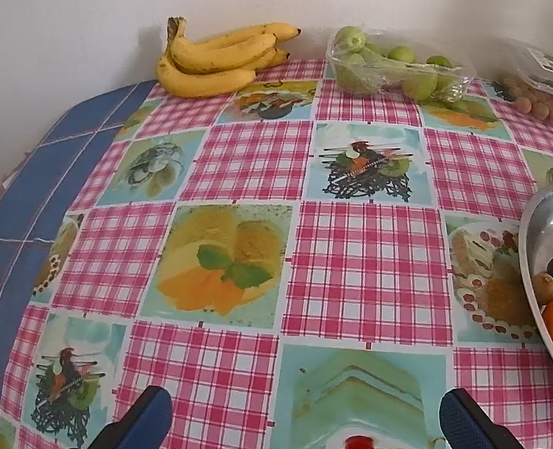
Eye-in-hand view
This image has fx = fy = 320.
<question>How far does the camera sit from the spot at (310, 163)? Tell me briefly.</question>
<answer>Its depth is about 32.1 cm.</answer>
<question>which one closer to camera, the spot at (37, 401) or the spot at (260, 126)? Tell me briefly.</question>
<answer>The spot at (37, 401) is in front.</answer>
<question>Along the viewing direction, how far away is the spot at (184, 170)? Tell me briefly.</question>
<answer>I'd estimate 35.0 cm.</answer>
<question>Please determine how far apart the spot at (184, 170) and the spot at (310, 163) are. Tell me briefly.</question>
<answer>Straight line: 13.8 cm.</answer>
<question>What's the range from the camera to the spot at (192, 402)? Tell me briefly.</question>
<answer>It's about 19.3 cm away.</answer>
